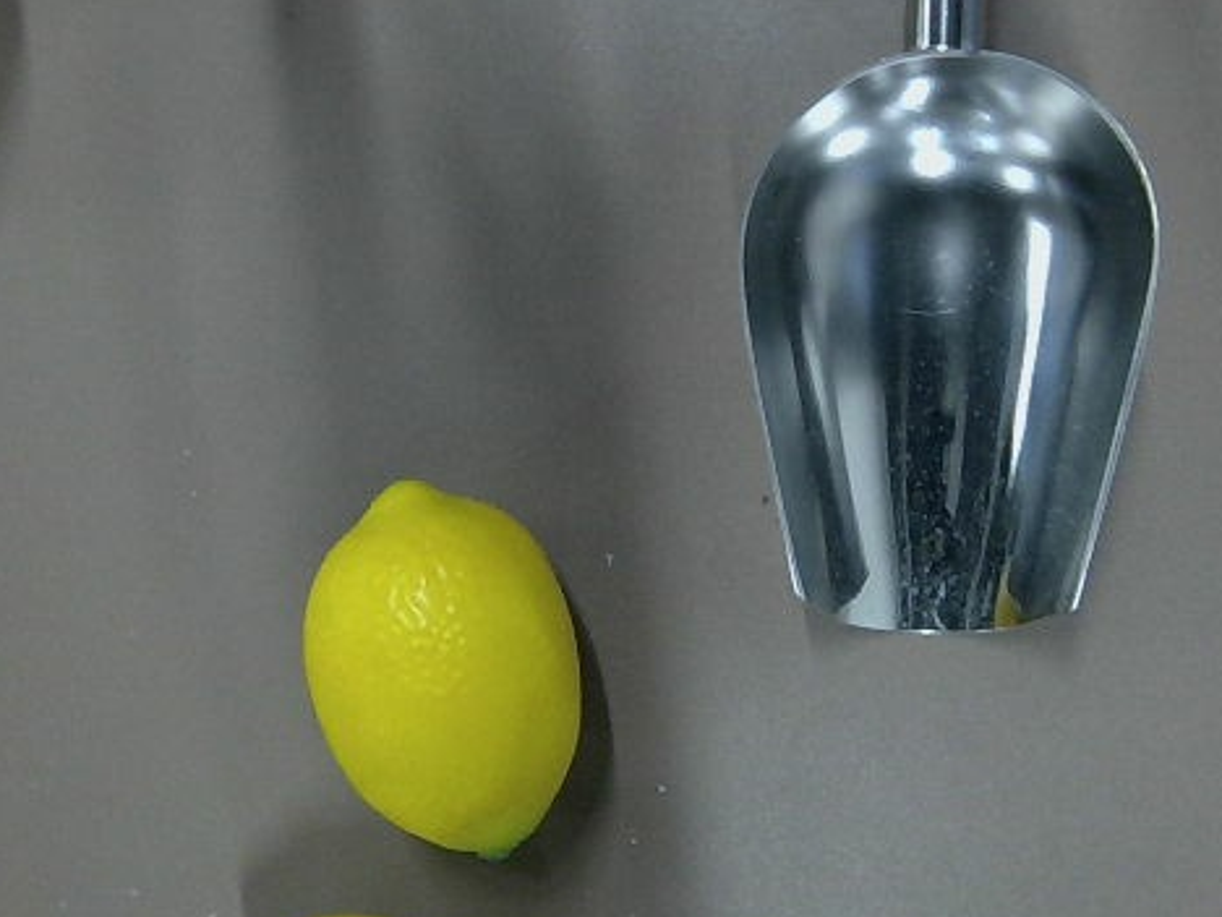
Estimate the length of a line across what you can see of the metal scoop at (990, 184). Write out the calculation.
Physical size ≈ 9.0 cm
Endpoints: (758, 184), (1147, 184)
Size in the image = 1147 − 758 = 389 px
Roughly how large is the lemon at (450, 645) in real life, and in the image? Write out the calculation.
Physical size ≈ 7.7 cm
Endpoints: (392, 821), (496, 508)
Size in the image = √((496 − 392)² + (821 − 508)²) = 330 px
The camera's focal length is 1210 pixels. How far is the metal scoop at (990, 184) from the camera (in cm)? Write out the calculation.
Depth = focal length × physical size ÷ size in the image = 1210 × 9.0 ÷ 389 = 28.0 cm
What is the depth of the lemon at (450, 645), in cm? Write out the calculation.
Depth = focal length × physical size ÷ size in the image = 1210 × 7.7 ÷ 330 = 28.2 cm
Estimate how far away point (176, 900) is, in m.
0.346
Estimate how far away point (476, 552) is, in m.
0.288
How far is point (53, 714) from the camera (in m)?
0.351
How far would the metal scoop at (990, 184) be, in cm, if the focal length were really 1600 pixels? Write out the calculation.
Depth = focal length × physical size ÷ size in the image = 1600 × 9.0 ÷ 389 = 37.0 cm
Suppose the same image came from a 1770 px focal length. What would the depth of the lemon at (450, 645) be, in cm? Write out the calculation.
Depth = focal length × physical size ÷ size in the image = 1770 × 7.7 ÷ 330 = 41.3 cm
